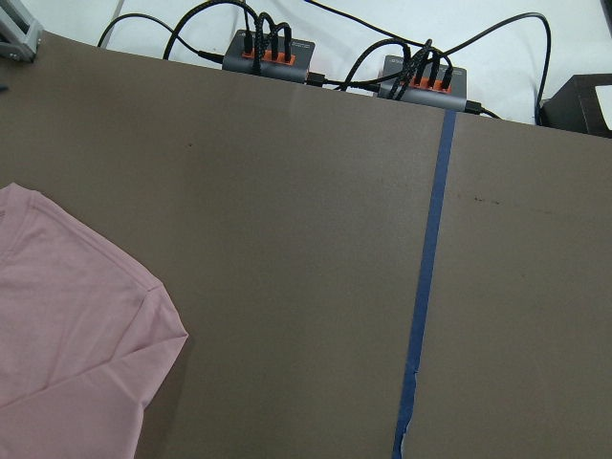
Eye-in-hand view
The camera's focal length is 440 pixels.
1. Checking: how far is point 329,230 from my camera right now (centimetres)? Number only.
36.1
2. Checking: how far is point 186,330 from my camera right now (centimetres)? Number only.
34.0
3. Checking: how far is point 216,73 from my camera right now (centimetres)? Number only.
40.0
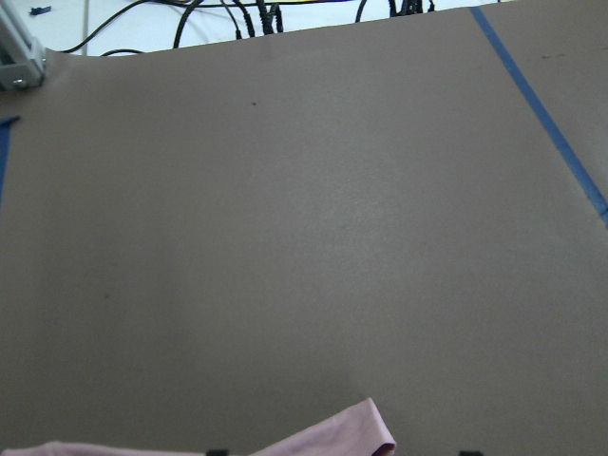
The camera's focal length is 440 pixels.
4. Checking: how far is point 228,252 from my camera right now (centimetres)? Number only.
27.8
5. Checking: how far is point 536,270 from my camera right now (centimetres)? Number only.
27.2
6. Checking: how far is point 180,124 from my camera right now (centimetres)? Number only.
33.1
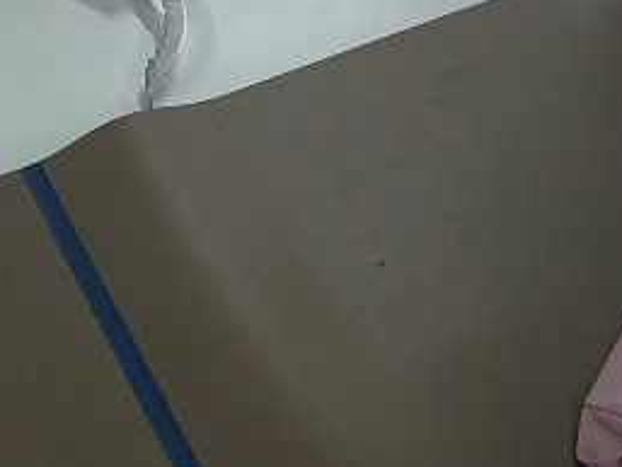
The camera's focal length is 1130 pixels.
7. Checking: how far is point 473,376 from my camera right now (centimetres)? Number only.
48.1
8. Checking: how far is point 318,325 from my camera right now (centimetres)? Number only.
48.5
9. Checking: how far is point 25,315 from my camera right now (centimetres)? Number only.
46.9
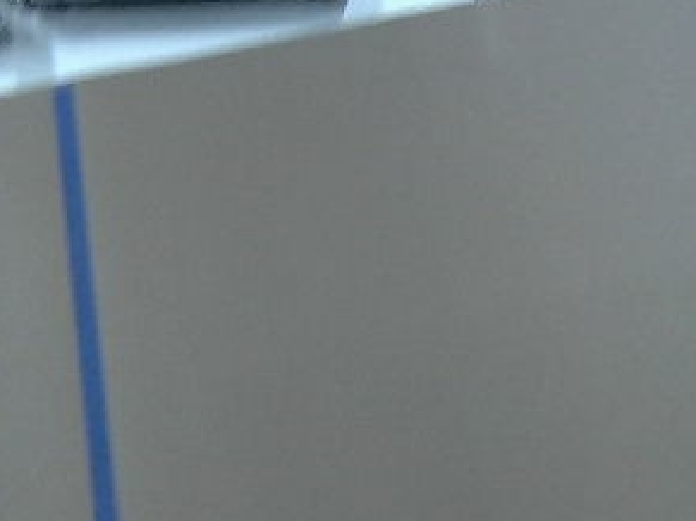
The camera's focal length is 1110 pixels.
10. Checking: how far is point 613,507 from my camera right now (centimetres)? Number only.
45.5
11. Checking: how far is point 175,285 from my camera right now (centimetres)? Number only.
51.3
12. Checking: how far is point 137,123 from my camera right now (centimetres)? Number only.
55.1
